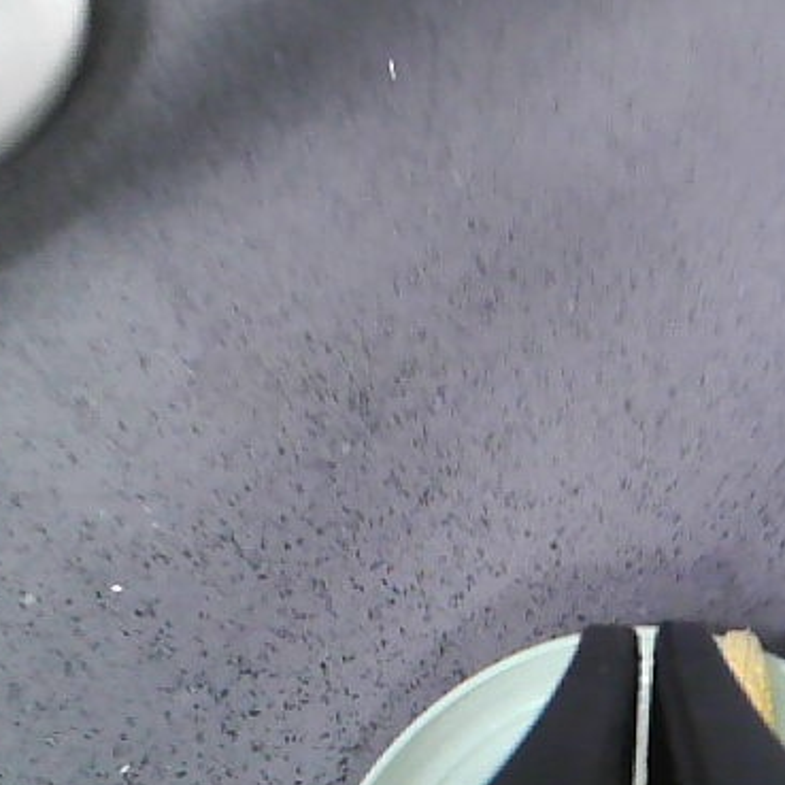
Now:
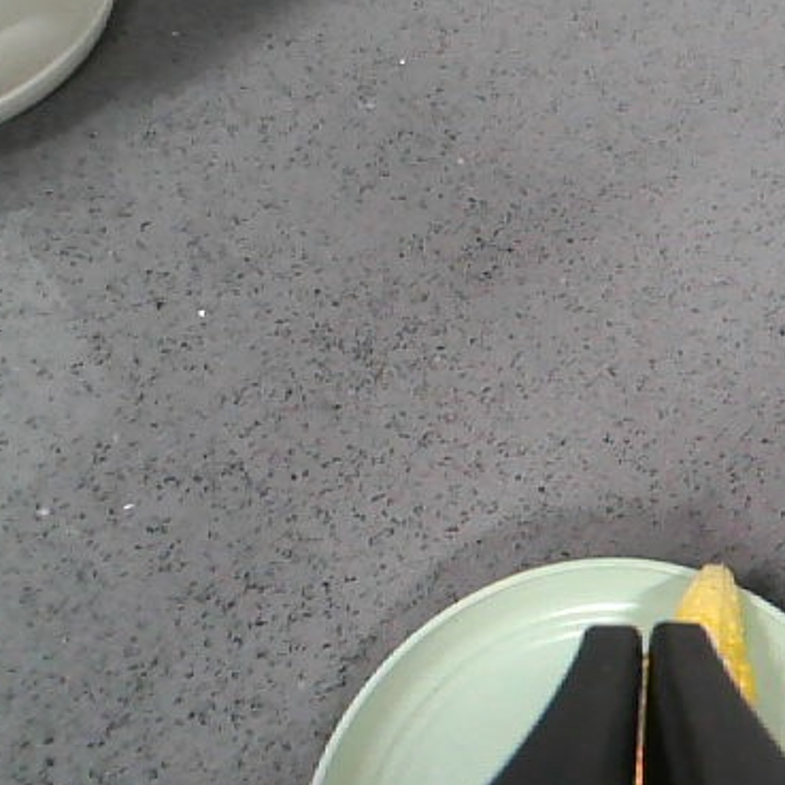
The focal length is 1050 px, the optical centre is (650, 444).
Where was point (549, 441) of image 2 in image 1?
[561, 490]
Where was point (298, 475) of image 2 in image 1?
[292, 544]
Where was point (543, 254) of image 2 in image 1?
[550, 277]
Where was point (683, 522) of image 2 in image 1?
[711, 575]
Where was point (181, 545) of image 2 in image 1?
[171, 629]
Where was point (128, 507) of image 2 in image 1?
[116, 589]
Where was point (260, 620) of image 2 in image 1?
[255, 709]
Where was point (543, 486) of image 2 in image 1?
[555, 541]
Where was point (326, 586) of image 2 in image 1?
[323, 667]
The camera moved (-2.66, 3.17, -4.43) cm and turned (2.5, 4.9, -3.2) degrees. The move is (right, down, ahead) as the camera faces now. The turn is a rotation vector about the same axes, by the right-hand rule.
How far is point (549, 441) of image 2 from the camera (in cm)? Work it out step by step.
Same point in image 1: (561, 490)
Lens distortion: small
Corrected for the turn = (561, 490) rotated by (-2.5, -4.9, 3.2) degrees = (466, 529)
Parallax in y = 529 - 441 = 88 px
Pixels from centre = 529 - 444 = 85 px
Depth = (focal length * move down - pixels from centre * move ahead) / parallax = (1050 * 3.17 - 85 * (-4.43)) / 88 = (3328.5 - (-376.55)) / 88 = 3705.05 / 88 = 42.1 cm
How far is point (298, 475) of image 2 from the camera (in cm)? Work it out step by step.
Same point in image 1: (292, 544)
Lens distortion: small
Corrected for the turn = (292, 544) rotated by (-2.5, -4.9, 3.2) degrees = (180, 571)
Parallax in x = 180 - 298 = -118 px
Pixels from centre = 180 - 650 = -470 px
Depth = (focal length * move right - pixels from centre * move ahead) / parallax = (1050 * (-2.66) - (-470) * (-4.43)) / (-118) = (-2793 - 2082.1) / (-118) = -4875.1 / (-118) = 41.3 cm
